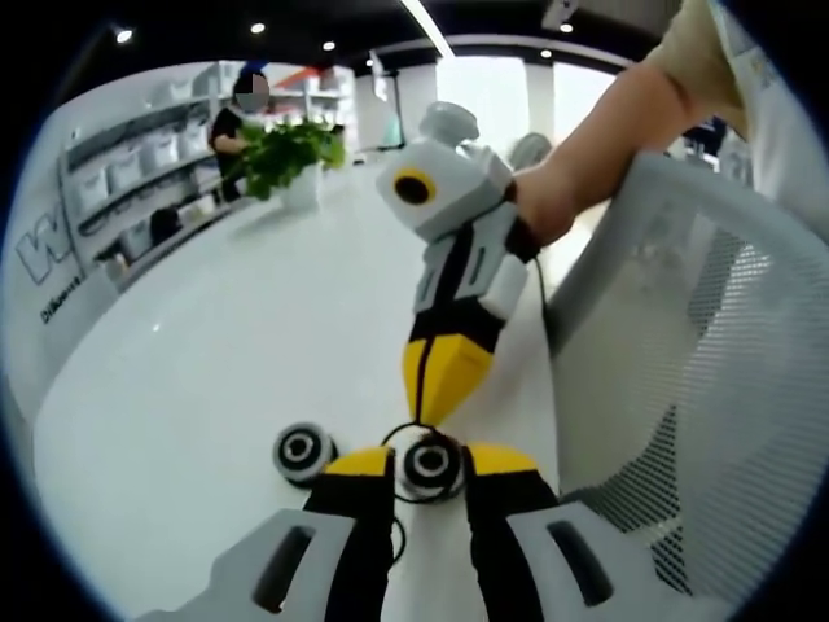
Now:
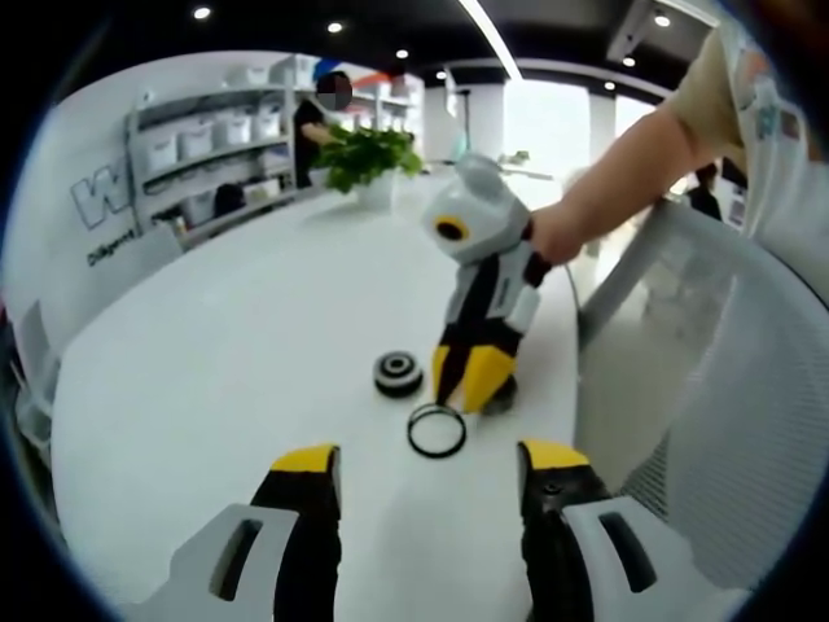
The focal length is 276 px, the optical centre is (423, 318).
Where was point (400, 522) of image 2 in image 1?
out of view
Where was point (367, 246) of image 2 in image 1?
[283, 260]
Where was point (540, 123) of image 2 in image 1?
[476, 98]
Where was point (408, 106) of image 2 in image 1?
[339, 98]
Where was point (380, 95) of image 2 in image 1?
[308, 90]
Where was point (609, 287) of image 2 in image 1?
[581, 273]
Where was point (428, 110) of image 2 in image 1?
[359, 99]
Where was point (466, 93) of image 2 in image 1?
[395, 75]
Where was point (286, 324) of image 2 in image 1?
[194, 382]
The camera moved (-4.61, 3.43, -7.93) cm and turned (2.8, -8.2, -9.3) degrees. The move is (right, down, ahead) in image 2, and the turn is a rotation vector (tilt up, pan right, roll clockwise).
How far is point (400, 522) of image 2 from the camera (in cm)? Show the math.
Same point in image 1: out of view, so can't triangulate
Depth by eye ≈ 14.1 cm
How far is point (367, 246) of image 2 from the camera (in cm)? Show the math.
Same point in image 1: (283, 260)
Lens distortion: too large to triangulate
Depth by eye ≈ 53.8 cm
